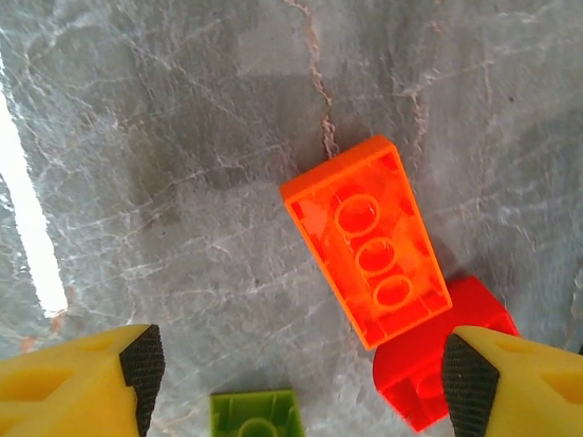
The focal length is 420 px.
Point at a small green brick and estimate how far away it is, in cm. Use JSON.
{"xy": [258, 418], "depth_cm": 15.0}
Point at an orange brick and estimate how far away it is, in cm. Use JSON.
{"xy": [371, 244], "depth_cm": 11.8}
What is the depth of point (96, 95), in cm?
9.8
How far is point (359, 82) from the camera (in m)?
0.110
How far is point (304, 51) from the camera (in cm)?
10.4
